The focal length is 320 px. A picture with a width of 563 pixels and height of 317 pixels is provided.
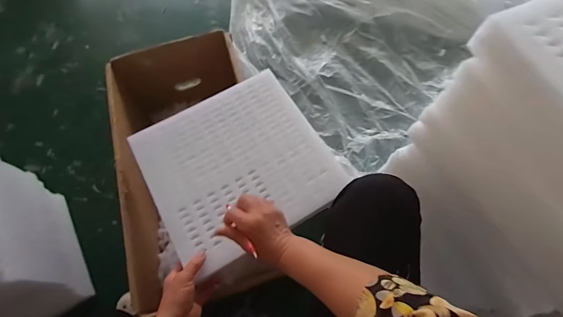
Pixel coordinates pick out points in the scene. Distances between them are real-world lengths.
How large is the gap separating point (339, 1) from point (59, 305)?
1380mm

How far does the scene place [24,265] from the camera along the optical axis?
0.70m

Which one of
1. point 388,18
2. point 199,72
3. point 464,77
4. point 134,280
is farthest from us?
point 388,18

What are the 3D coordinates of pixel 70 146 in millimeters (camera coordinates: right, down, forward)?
(-798, -46, 1192)

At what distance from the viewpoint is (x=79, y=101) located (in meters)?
1.25

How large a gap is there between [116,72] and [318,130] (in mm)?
622

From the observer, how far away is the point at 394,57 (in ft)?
3.78

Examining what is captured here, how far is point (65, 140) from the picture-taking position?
3.860 ft

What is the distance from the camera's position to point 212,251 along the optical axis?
21.90 inches

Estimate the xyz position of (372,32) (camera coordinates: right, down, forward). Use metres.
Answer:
(0.362, -0.498, 1.249)

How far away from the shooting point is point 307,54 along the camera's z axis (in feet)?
3.96

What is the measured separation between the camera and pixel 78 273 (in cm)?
86.1

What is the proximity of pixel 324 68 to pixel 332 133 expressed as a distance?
10.55 inches

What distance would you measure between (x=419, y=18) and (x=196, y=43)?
2.816 feet

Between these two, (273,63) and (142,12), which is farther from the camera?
(142,12)

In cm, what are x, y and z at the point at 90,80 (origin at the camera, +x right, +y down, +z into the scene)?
(-79.6, -32.3, 131.0)

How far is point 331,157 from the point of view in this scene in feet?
2.06

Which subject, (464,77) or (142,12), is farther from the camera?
(142,12)

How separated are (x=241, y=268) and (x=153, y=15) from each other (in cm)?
120.7

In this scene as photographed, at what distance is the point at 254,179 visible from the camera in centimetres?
62.3

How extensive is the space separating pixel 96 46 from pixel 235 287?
49.93 inches

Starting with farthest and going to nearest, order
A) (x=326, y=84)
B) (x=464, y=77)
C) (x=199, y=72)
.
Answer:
1. (x=326, y=84)
2. (x=199, y=72)
3. (x=464, y=77)

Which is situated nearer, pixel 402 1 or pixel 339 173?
pixel 339 173
